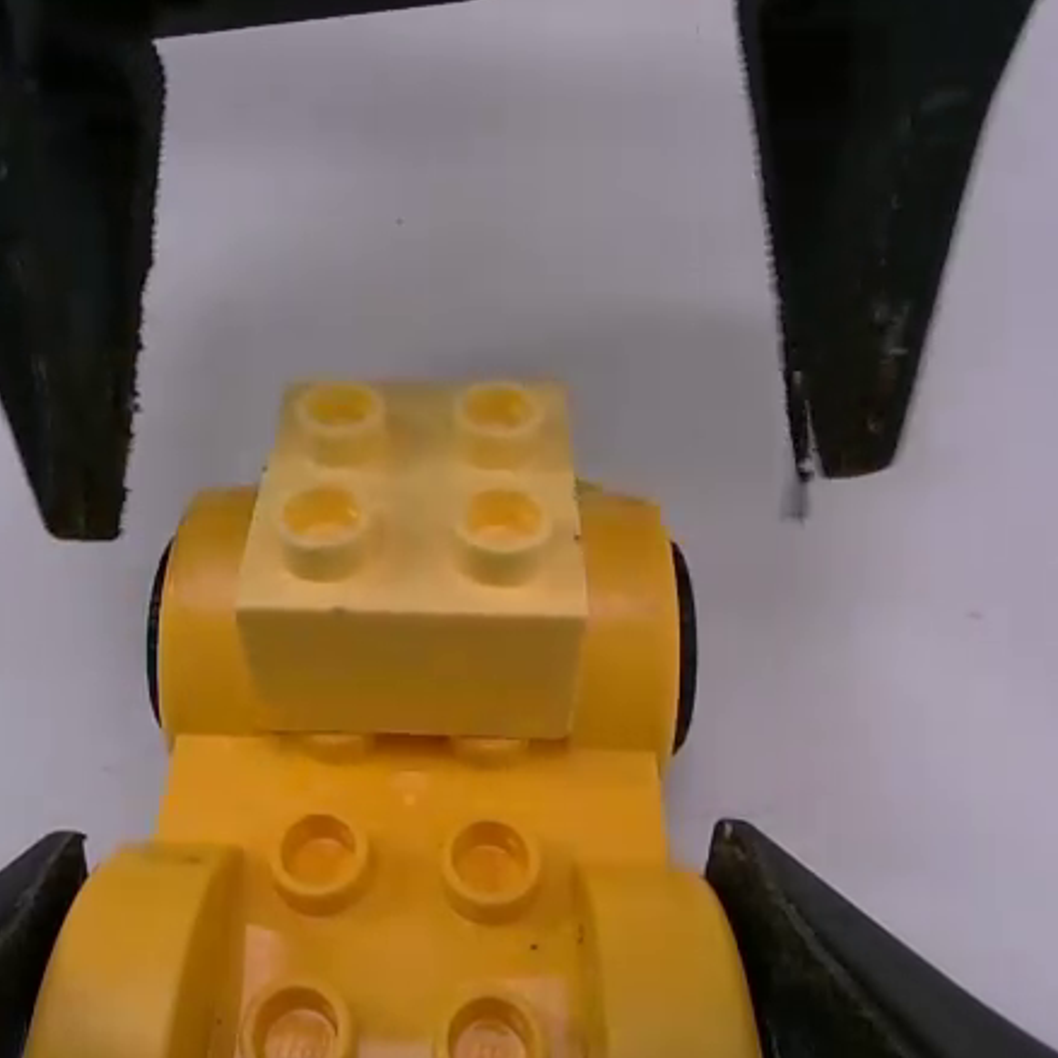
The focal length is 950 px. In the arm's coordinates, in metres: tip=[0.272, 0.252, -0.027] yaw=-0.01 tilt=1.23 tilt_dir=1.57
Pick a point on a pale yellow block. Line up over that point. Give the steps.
Pale yellow block: at (418, 632)
Going straight down, the gripper lands at: (400, 883)
Error right in the picture ~ 0.003 m
Error up in the picture ~ 0.013 m
Picture right, in the arm's axes = (cos(yaw), sin(yaw)) = (cos(-0.01), sin(-0.01)) = (1.000, -0.010)
Picture up, in the arm's axes = (-sin(yaw), cos(yaw)) = (0.010, 1.000)
Move = error right * picture right + error up * picture up = 0.003 * (1.000, -0.010) + 0.013 * (0.010, 1.000) = (0.003, 0.013) m
New position = tip + move = (0.272, 0.252) + (0.003, 0.013) = (0.275, 0.265) m
Length of the move = sqrt(0.003**2 + 0.013**2) = 0.013 m
Lined up already (within 0.02 m)? 0.013 < 0.02, so yes
